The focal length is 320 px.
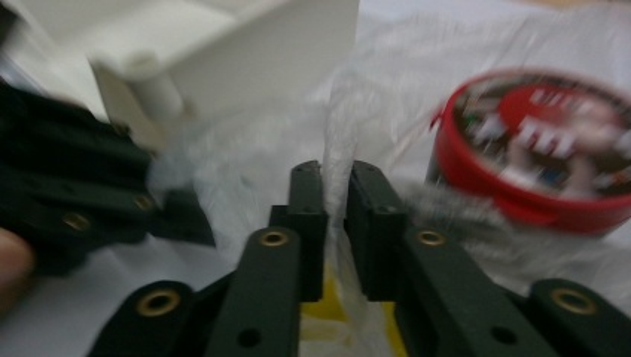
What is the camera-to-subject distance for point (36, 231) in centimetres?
9.7

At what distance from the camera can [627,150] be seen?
9.0 cm

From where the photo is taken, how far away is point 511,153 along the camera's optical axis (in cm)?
9.4

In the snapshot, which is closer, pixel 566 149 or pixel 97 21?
pixel 566 149

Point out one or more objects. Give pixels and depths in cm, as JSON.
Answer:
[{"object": "tin", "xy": [536, 149], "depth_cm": 9.3}]

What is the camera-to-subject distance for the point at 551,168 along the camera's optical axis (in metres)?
0.089

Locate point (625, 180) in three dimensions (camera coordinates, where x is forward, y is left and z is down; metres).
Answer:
(0.084, -0.082, 0.000)

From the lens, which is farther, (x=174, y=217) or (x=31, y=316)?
(x=31, y=316)

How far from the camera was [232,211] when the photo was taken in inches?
4.75

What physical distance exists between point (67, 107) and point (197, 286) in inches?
3.65

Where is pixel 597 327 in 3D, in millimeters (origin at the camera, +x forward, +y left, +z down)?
(52, -45, 24)

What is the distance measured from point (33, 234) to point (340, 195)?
0.094 m

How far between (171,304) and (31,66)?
34.7cm

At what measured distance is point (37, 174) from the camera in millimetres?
116

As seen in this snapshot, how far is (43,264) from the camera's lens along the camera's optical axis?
107 millimetres

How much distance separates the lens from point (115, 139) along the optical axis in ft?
0.456

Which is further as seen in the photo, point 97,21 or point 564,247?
point 97,21

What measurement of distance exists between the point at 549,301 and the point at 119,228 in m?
0.128
